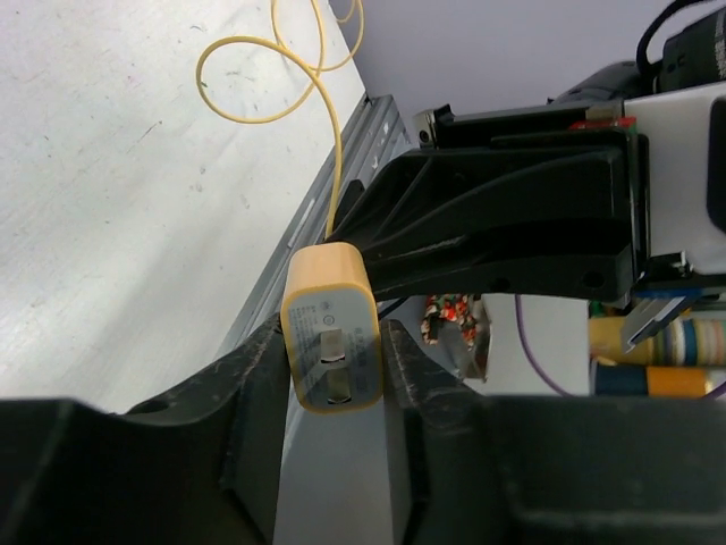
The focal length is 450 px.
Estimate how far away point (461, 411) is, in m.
0.072
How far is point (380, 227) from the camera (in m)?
0.177
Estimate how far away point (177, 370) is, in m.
0.334
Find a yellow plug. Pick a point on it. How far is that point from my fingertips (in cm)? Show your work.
Where the fingertips would meet: pixel (338, 327), depth ~ 14.9 cm
Yellow plug: pixel (329, 317), depth ~ 12.7 cm
Forward = object depth - fingertip depth = 12.7 - 14.9 = -2.2 cm
Right of the fingertips ~ -0.2 cm
Down from the fingertips ~ -0.5 cm
Distance = sqrt(forward**2 + right**2 + down**2) = sqrt((-2.2)**2 + (-0.2)**2 + (-0.5)**2) = 2.3 cm
